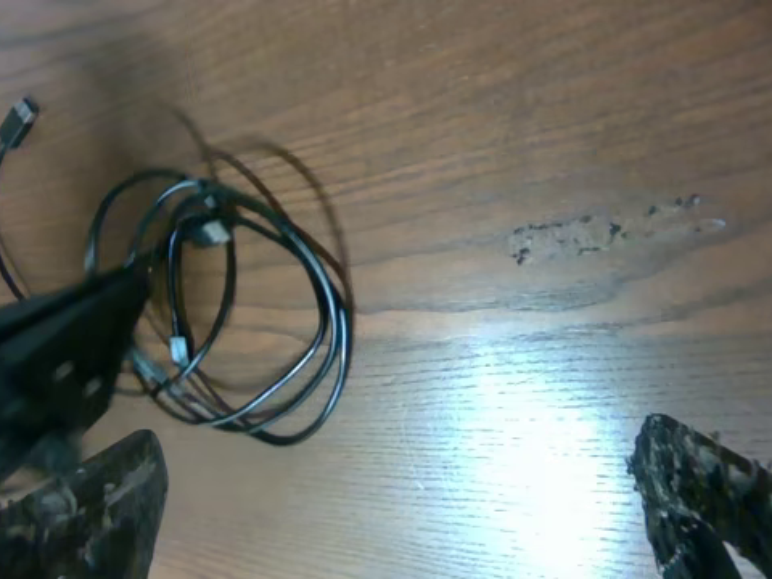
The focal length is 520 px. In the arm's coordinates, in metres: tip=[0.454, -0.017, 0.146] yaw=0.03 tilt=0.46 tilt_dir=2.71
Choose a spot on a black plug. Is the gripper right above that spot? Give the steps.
Black plug: pixel (16, 123)
Spot straight below the gripper: (530, 293)
Error right in the picture ≈ -0.342 m
Error up in the picture ≈ 0.082 m
Picture right, in the arm's axes = (cos(yaw), sin(yaw)) = (cos(0.03), sin(0.03)) = (1.000, 0.030)
Picture up, in the arm's axes = (-sin(yaw), cos(yaw)) = (-0.030, 1.000)
Move = error right · picture right + error up · picture up = -0.342 · (1.000, 0.030) + 0.082 · (-0.030, 1.000) = (-0.344, 0.072) m
Target = tip + move = (0.454, -0.017) + (-0.344, 0.072) = (0.110, 0.055) m
Distance to move = √((-0.344)² + 0.072²) = 0.351 m
Lined up (within 0.02 m)? 0.351 ≥ 0.02, so no
